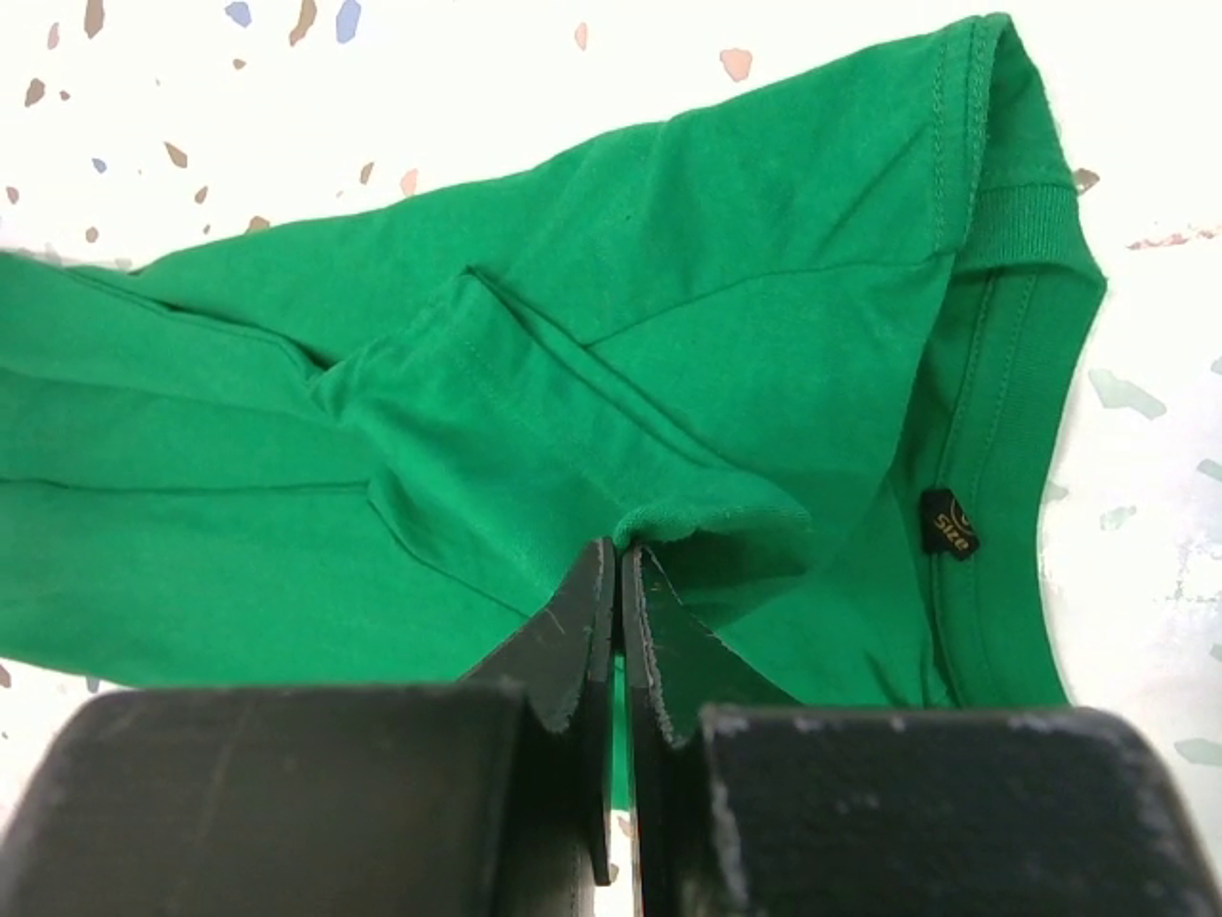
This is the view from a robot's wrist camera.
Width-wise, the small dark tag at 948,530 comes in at 1.2 centimeters.
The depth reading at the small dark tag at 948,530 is 19.7 centimeters.
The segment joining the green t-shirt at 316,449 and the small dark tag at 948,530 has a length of 22.4 centimeters.
